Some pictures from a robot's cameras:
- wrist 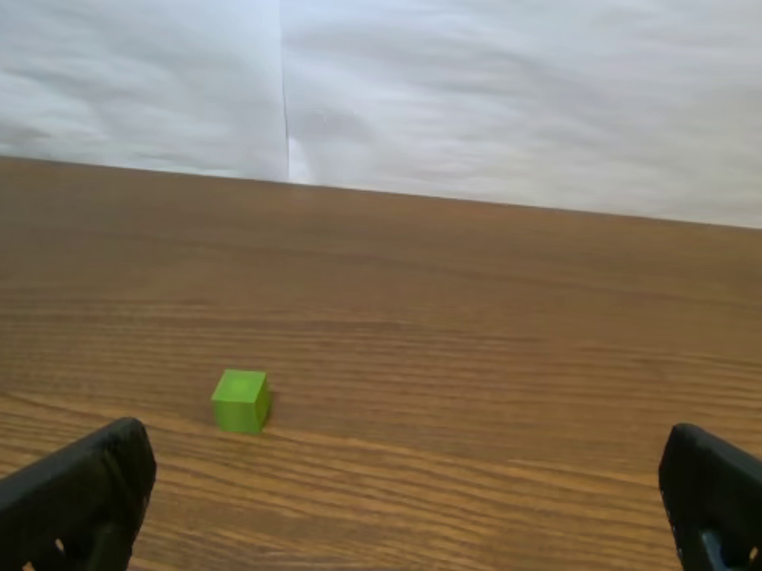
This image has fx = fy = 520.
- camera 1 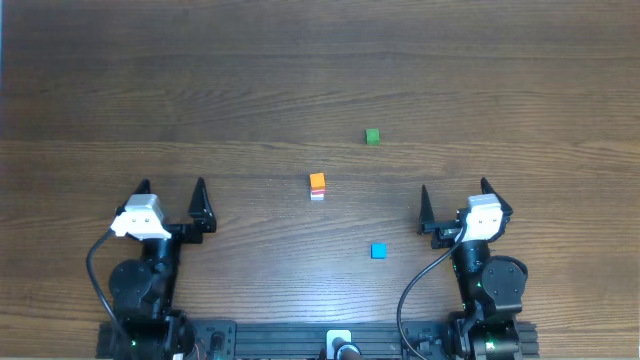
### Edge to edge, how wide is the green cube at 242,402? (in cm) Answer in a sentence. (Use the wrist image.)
That'd be about 3.5cm.

